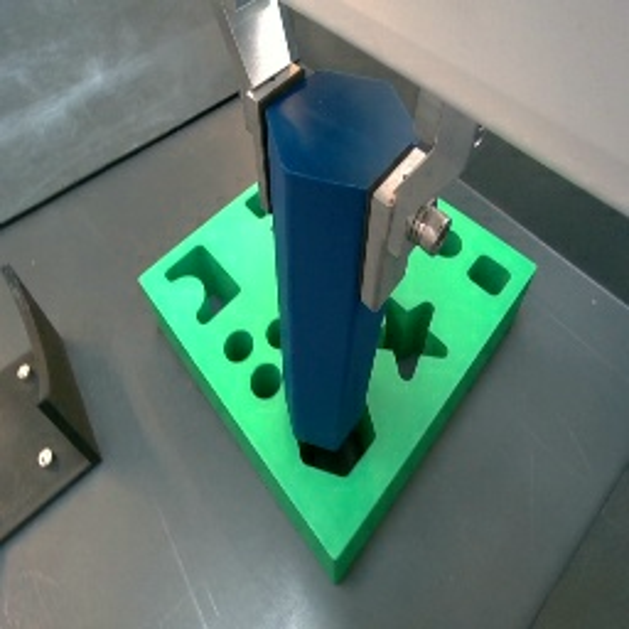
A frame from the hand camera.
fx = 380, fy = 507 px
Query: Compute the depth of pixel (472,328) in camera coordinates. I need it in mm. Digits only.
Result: 273
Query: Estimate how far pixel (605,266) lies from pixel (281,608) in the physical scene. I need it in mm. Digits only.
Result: 343
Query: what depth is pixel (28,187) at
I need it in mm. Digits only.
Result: 444
